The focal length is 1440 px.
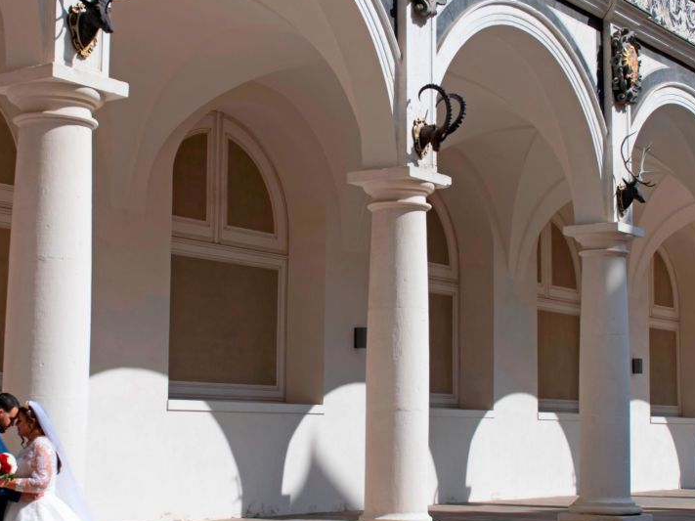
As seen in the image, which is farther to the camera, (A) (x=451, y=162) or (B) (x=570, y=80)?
(A) (x=451, y=162)

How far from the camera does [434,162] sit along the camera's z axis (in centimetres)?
1314

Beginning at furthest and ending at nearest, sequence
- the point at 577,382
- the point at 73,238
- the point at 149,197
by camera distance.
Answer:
the point at 577,382, the point at 149,197, the point at 73,238

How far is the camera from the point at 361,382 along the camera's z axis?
61.5 ft

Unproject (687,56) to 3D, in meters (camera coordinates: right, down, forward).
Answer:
(4.42, -2.66, 18.68)

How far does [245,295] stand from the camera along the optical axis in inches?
696

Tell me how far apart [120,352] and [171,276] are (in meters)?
1.45

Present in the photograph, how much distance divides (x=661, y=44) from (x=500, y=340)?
17.9ft

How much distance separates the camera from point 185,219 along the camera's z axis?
16.8 m

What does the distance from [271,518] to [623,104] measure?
6.38 metres

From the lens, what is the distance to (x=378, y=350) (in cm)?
1286

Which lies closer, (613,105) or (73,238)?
(73,238)

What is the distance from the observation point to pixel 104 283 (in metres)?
15.3

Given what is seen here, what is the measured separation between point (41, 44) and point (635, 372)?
17.5m

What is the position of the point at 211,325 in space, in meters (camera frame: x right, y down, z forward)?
(-1.61, 0.76, 17.11)

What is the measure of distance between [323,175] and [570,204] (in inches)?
259

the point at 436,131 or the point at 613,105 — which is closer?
the point at 436,131

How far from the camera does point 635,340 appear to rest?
24.7 m

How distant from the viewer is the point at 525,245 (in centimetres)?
2189

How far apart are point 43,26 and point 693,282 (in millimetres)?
20444

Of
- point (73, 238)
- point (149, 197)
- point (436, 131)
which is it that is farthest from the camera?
point (149, 197)

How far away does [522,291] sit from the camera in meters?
22.0

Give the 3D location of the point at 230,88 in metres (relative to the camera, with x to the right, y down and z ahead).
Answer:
(-1.31, -1.92, 15.97)
